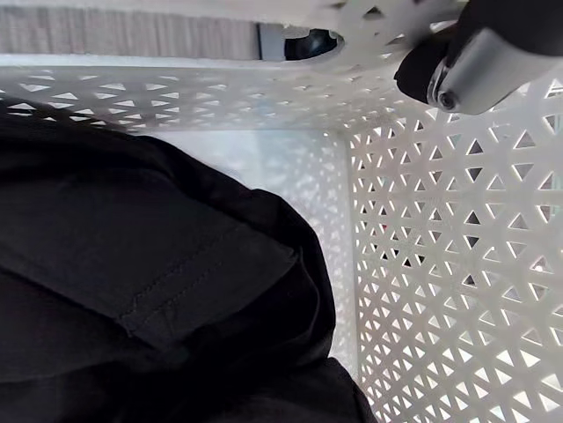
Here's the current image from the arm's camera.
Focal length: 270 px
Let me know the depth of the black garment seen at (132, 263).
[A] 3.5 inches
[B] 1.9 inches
[A]
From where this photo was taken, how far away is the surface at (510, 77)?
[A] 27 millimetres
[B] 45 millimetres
[B]
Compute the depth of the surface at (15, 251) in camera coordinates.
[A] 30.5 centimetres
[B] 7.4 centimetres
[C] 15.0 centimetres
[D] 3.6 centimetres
[B]
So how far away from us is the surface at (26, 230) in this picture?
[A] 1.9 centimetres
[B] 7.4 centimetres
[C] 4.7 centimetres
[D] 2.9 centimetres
[B]
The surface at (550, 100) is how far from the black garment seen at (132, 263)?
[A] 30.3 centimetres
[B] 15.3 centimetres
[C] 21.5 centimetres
[B]
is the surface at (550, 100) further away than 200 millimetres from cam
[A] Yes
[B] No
[B]
